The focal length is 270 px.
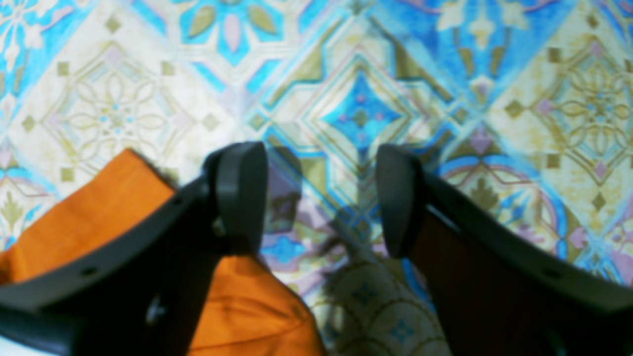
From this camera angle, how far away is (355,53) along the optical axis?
0.452 ft

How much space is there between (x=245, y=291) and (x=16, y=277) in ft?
0.401

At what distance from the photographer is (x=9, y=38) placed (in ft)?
0.446

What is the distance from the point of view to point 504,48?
0.138m

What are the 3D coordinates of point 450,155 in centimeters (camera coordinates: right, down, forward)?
(7.0, -1.2, 14.1)

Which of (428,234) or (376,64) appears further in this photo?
(376,64)

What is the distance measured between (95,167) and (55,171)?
21mm

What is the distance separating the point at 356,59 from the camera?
13.8 cm

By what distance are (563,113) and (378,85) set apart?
0.098 m

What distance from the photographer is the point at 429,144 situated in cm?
14.0

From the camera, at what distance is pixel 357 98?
0.456 feet

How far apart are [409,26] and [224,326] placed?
7.16 inches

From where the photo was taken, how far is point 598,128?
0.462ft

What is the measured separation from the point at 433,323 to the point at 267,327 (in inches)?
3.46

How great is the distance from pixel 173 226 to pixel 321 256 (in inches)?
3.45

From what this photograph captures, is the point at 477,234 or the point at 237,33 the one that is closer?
the point at 477,234

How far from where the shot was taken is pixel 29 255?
140 millimetres

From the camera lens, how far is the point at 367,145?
14.0 centimetres

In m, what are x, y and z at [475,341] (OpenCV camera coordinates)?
(0.040, 0.041, 0.068)

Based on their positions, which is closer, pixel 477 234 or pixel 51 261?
pixel 477 234

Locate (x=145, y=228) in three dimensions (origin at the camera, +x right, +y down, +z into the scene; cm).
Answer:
(-4.3, 1.2, 6.8)
